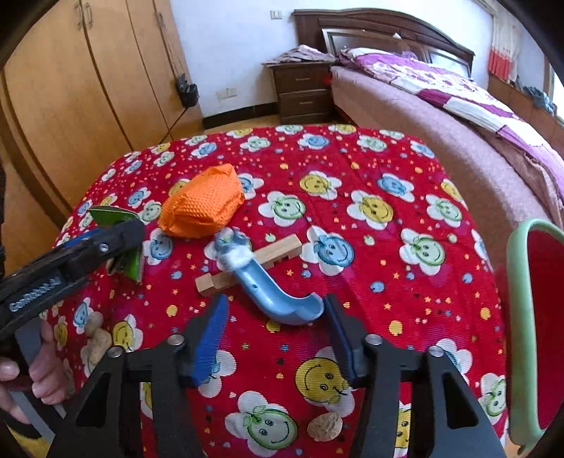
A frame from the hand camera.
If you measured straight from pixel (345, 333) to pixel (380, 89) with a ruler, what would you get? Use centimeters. approximately 114.2 centimetres
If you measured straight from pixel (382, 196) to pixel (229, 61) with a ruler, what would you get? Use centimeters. approximately 182.4 centimetres
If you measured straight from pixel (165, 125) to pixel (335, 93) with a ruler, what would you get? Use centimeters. approximately 110.1 centimetres
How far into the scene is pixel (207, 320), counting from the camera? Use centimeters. approximately 8.9 centimetres
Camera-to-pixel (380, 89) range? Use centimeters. approximately 77.6 centimetres
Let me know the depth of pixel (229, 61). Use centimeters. approximately 125.6 centimetres
